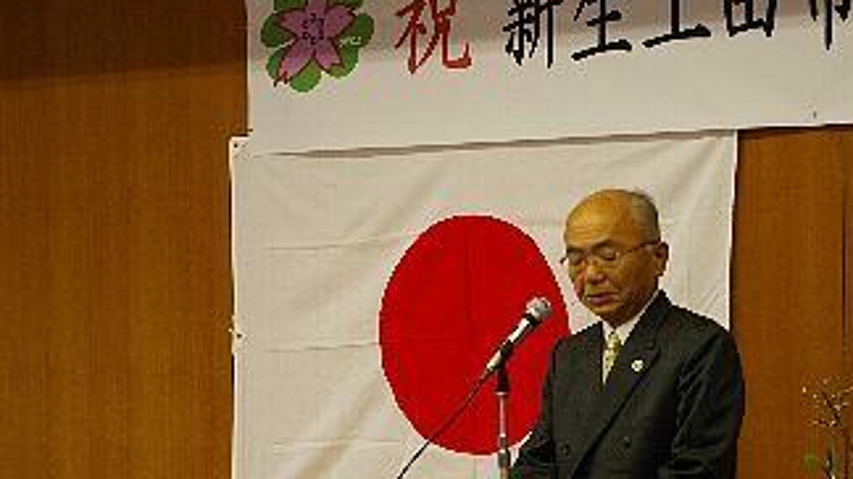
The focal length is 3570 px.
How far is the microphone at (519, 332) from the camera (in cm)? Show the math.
Edges: (550, 302), (482, 375)
Physical span across the view: about 17.7 cm
Apparent span = sqrt((550 - 482)^2 + (375 - 302)^2) = 100 px
Depth = focal length * physical span / apparent span = 3570 * 17.7 / 100 = 631.9 cm
